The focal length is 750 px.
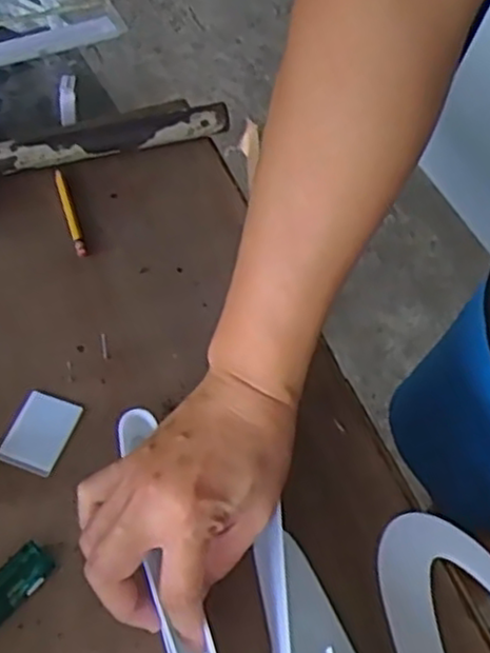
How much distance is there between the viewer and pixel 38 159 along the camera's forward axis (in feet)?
2.069

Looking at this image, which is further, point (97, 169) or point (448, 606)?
point (97, 169)

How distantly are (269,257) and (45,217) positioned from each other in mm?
287

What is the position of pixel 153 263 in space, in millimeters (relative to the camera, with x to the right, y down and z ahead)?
(-74, -51, 596)

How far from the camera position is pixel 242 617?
1.481ft

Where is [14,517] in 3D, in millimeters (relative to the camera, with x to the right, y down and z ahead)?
(-146, 121, 473)

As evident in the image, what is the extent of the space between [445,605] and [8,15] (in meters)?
0.931

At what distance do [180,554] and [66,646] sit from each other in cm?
10.8

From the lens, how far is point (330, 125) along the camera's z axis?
0.362m

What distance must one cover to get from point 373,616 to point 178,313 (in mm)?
249

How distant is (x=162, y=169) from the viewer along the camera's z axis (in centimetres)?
65.8

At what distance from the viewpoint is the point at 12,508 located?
476mm

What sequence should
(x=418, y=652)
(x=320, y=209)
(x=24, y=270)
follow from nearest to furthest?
1. (x=320, y=209)
2. (x=418, y=652)
3. (x=24, y=270)

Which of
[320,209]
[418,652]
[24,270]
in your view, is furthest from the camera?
[24,270]

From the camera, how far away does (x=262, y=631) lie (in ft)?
1.468

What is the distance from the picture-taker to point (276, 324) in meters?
0.408

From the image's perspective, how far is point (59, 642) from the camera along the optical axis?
435mm

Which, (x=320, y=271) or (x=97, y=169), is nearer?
(x=320, y=271)

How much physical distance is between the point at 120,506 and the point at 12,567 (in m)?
0.095

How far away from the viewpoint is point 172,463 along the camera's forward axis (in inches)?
15.74

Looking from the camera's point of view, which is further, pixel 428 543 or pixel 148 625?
pixel 428 543

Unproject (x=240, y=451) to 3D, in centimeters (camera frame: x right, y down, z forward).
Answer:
(-0.3, 6.7, 40.4)

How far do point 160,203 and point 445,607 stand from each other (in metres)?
0.376
